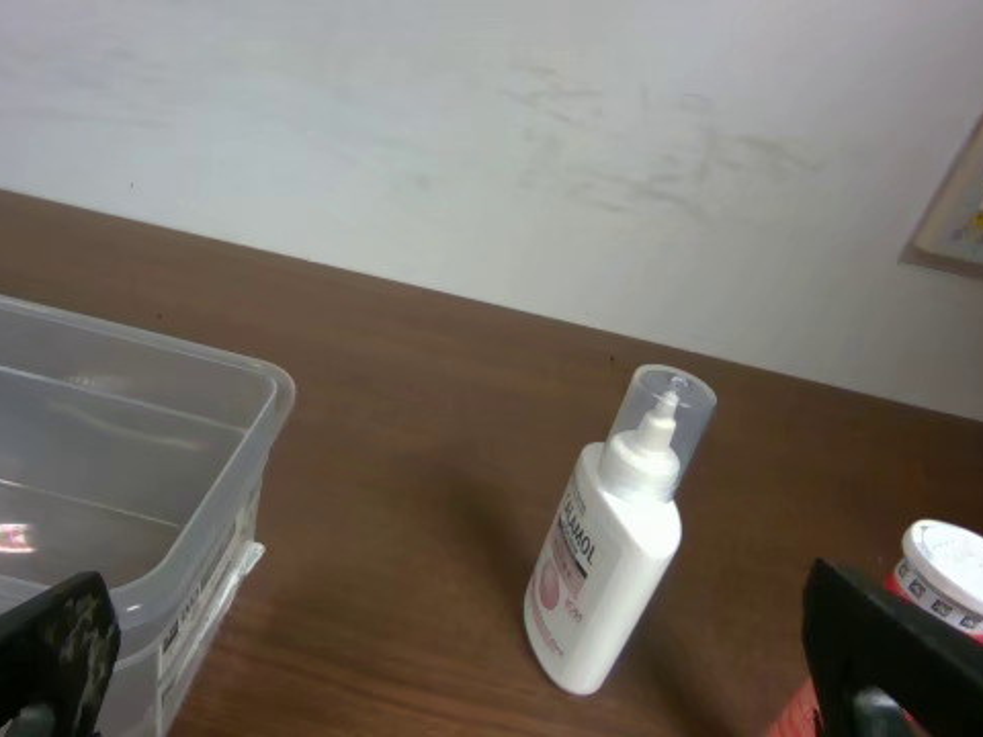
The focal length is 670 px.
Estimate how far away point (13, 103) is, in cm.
59.6
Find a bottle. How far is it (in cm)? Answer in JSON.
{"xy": [613, 535], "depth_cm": 24.2}
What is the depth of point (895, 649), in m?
0.070
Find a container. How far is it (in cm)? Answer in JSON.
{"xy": [25, 441], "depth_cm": 30.0}
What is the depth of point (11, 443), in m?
0.302
